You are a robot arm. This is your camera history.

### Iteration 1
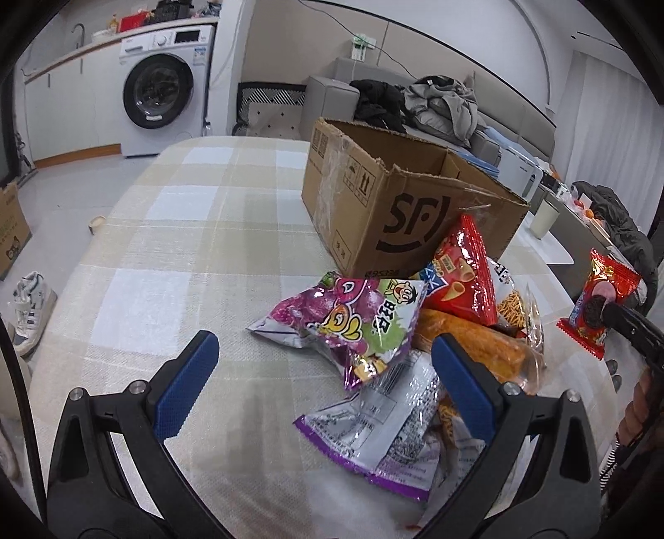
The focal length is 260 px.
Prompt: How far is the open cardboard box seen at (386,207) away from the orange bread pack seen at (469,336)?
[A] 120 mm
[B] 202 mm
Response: [A]

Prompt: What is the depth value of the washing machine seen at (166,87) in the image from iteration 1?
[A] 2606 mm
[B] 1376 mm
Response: [B]

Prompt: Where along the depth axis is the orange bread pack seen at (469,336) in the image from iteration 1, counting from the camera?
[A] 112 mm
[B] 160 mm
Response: [B]


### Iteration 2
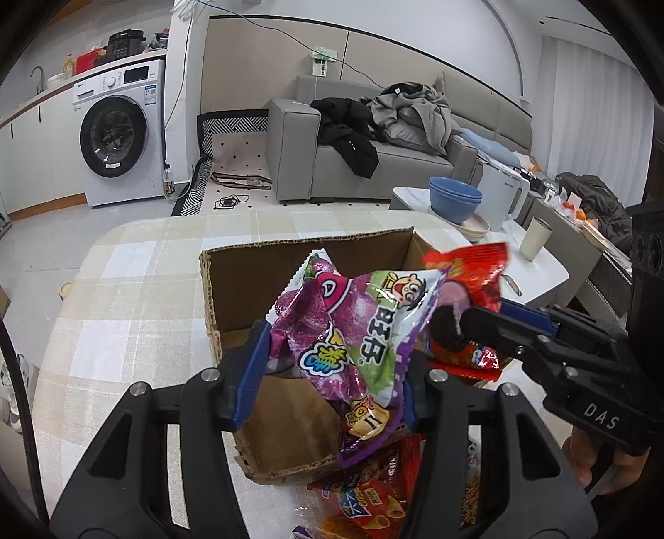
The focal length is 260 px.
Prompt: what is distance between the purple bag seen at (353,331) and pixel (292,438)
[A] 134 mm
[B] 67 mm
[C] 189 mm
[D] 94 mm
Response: [C]

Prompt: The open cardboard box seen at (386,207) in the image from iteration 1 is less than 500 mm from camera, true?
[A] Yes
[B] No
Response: [A]

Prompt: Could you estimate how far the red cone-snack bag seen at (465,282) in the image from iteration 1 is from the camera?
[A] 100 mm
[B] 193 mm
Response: [B]

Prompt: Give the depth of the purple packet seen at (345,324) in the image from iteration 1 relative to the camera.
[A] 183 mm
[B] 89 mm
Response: [A]

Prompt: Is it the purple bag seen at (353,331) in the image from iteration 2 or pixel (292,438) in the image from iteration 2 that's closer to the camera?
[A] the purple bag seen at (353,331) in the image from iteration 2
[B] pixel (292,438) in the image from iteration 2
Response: [A]

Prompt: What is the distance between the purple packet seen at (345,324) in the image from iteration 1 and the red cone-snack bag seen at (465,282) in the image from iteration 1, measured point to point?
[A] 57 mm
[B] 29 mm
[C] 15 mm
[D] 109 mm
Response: [D]

